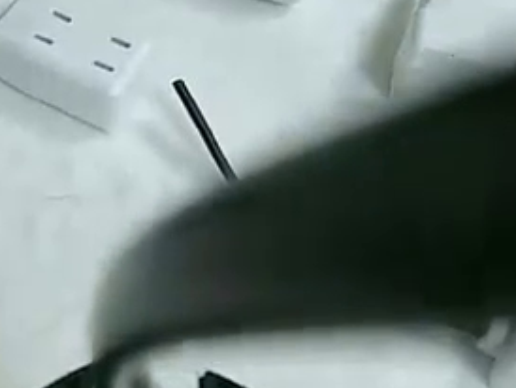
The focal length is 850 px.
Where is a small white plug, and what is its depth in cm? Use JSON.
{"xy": [63, 57], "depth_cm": 27.1}
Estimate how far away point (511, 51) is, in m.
0.28
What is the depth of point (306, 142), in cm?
29.1
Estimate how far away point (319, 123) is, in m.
0.30
